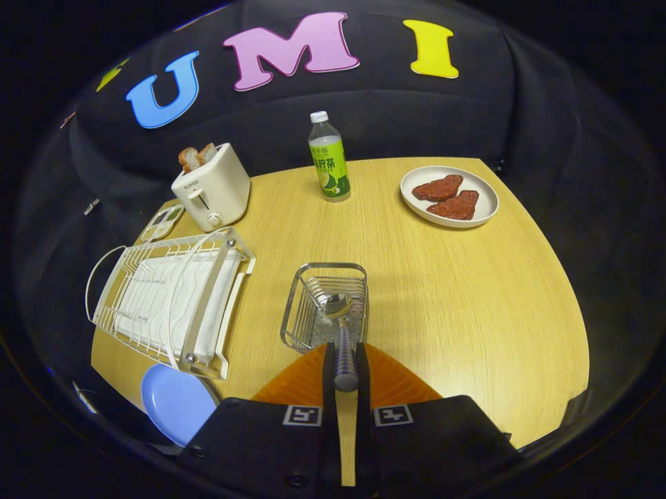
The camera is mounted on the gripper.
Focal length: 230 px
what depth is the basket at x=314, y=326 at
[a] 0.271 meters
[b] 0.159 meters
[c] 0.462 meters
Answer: a
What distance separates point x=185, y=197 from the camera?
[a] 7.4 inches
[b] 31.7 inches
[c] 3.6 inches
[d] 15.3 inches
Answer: d
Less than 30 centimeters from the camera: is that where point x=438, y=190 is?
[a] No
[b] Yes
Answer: a
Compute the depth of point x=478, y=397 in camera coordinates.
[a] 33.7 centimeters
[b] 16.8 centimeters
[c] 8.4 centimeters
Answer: b
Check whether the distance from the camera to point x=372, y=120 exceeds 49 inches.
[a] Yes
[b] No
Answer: b
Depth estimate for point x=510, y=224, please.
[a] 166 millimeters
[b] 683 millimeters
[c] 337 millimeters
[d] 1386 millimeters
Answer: c
